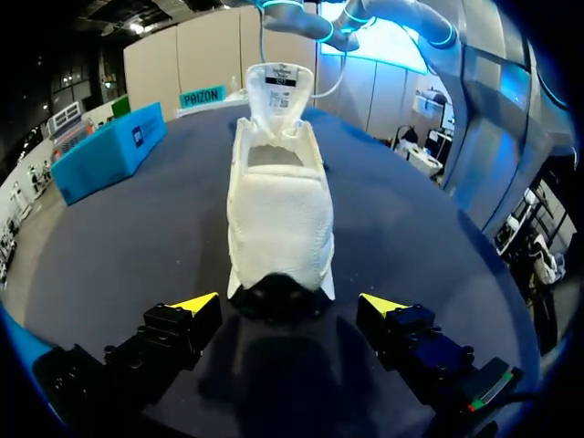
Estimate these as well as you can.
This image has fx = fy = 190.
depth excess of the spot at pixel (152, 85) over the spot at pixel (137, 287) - 1267 mm
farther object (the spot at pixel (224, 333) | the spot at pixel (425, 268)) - the spot at pixel (425, 268)
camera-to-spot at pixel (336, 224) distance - 229 mm
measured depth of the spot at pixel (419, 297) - 156 mm
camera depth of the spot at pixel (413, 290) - 162 mm
